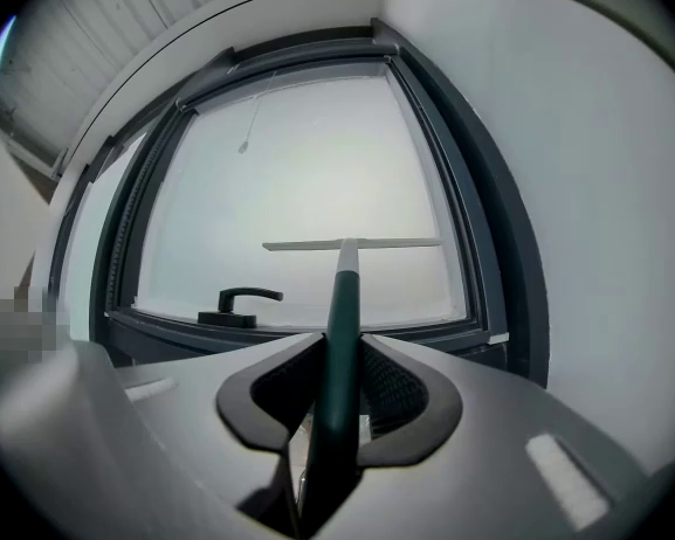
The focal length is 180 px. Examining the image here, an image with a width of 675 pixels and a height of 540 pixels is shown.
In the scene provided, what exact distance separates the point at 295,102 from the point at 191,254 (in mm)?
497

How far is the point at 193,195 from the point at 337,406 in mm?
526

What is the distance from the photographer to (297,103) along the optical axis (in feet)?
1.244

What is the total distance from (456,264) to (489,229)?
0.069m

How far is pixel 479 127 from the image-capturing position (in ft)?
0.587

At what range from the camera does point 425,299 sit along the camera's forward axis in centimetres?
26.3

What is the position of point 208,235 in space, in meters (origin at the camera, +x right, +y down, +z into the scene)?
(-0.275, -0.069, 0.328)

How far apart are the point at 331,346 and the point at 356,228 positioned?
22.8 cm

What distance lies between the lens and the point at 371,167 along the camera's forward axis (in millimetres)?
312

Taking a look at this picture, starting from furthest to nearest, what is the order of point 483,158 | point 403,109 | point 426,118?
point 403,109
point 426,118
point 483,158

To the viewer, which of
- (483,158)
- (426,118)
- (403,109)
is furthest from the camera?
(403,109)

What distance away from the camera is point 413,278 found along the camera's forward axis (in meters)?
0.270

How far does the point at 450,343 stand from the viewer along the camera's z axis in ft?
0.564

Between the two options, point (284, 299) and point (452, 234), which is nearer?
point (452, 234)

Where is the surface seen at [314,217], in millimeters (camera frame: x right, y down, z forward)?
(-43, -93, 306)

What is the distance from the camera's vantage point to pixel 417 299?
0.264 m

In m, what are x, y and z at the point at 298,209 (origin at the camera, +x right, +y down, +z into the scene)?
(-0.073, -0.111, 0.313)

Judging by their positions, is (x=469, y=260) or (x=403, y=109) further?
(x=403, y=109)

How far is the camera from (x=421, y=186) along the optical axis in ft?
0.965

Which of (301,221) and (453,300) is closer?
(453,300)

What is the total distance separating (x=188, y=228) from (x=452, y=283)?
21.61 inches

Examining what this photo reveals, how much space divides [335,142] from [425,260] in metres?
0.315

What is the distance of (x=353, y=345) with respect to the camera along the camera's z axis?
0.335 feet
